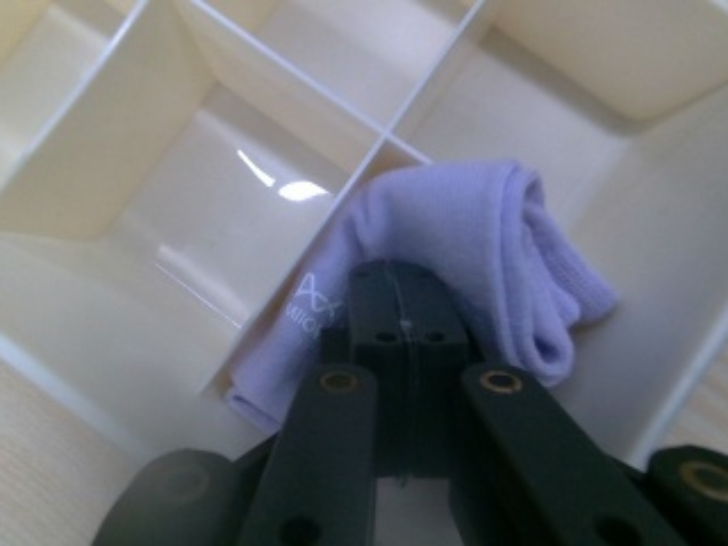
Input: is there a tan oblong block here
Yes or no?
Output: no
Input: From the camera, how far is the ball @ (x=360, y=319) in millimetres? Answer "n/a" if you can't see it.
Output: n/a
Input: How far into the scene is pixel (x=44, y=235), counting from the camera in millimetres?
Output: ~119 mm
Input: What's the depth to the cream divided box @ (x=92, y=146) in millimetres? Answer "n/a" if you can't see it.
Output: ~113 mm
